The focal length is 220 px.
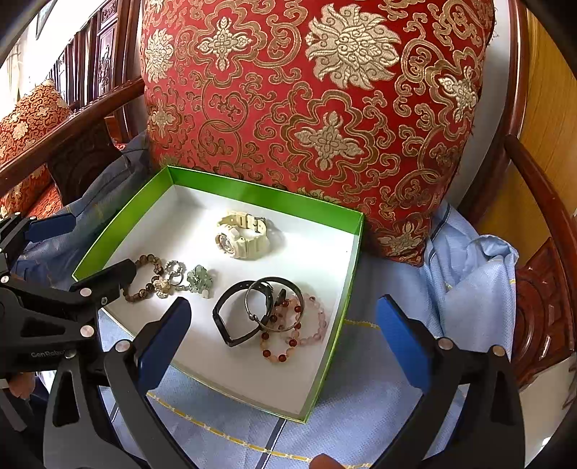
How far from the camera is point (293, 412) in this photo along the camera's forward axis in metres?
0.158

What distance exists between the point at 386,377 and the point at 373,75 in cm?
27.6

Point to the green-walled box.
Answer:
[260,197]

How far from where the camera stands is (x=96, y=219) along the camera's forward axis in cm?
24.4

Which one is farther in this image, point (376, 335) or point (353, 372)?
point (376, 335)

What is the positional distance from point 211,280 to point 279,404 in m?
0.157

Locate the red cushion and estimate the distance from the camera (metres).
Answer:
[325, 108], 0.161 metres

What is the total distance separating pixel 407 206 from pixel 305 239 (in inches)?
5.23

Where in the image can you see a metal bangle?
[274, 307]

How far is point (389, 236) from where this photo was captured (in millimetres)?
234

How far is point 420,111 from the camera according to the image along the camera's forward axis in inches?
5.28

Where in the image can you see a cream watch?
(242, 235)

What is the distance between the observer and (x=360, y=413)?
0.154 m

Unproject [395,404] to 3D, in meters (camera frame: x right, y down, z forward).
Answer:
(0.111, 0.172, 0.154)

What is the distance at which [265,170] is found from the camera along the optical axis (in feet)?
0.762

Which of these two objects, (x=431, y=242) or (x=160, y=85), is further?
(x=431, y=242)

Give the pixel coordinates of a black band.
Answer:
(231, 318)

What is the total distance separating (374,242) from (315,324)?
11.7 cm

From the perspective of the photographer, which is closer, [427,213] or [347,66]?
[347,66]

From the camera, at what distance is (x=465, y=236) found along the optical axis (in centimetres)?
25.1

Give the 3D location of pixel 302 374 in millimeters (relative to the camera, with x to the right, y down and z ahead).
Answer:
(17, 135, 183)

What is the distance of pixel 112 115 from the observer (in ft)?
1.478
